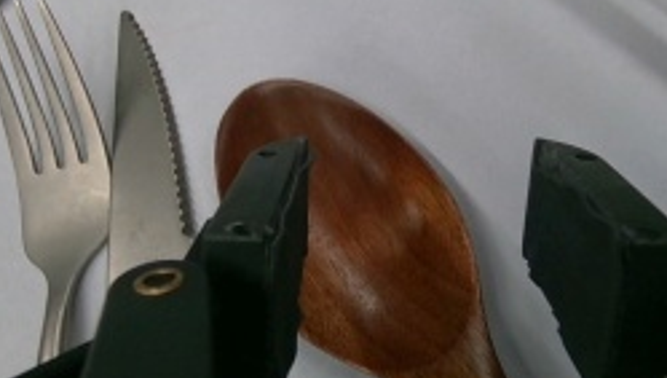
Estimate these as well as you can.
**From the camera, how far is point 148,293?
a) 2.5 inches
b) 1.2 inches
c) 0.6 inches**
a

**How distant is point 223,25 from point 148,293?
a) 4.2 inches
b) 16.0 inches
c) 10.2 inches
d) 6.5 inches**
a

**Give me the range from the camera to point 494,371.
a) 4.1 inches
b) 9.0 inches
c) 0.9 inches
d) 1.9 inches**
a

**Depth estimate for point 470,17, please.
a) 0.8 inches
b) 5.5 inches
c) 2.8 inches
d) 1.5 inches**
b

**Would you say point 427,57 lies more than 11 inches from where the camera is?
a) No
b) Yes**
a

